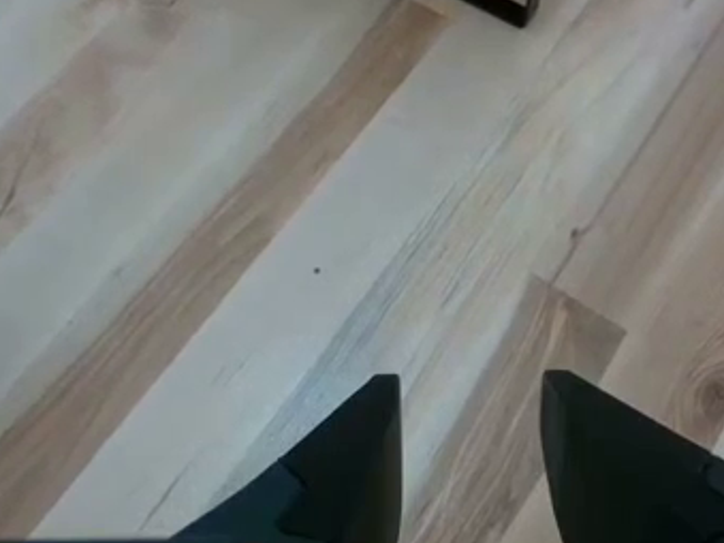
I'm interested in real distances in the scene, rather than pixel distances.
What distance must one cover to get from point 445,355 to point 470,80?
12.2cm

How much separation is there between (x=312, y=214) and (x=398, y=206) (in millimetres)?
34

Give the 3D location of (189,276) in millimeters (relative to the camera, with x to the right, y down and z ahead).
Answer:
(-66, 2, 273)

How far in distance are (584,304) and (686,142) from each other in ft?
0.277

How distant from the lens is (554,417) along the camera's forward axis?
9.6 centimetres

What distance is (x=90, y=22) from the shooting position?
1.075 ft

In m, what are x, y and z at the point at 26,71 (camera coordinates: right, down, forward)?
(-0.150, -0.090, 0.320)

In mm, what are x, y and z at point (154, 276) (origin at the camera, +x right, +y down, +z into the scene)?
(-80, 2, 274)

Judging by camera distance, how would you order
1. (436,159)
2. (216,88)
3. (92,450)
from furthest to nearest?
(216,88)
(436,159)
(92,450)

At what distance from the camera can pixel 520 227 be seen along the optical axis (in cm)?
26.7

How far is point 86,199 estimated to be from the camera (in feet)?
0.955

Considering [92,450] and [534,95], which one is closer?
[92,450]

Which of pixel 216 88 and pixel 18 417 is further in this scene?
pixel 216 88

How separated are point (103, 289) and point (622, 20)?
247mm

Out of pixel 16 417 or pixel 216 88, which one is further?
pixel 216 88

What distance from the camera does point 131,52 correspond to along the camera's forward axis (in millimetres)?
319

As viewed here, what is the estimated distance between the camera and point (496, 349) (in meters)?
0.249

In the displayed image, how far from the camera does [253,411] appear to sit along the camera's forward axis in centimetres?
25.0

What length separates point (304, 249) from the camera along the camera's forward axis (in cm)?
27.2

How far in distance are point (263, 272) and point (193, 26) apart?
12.9cm

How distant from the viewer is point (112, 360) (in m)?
0.263

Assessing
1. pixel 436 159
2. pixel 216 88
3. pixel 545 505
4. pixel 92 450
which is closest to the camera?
pixel 545 505
